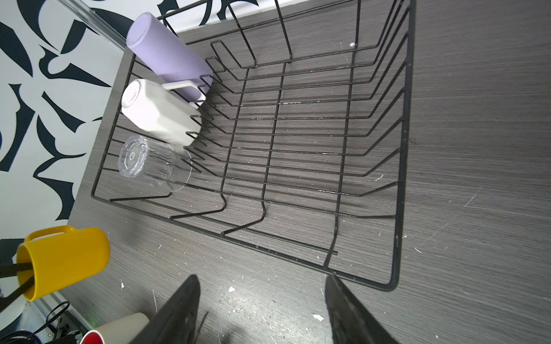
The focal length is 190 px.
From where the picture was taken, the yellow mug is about 287 millimetres away.
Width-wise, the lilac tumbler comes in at 66 millimetres.
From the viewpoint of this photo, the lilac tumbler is 313 millimetres away.
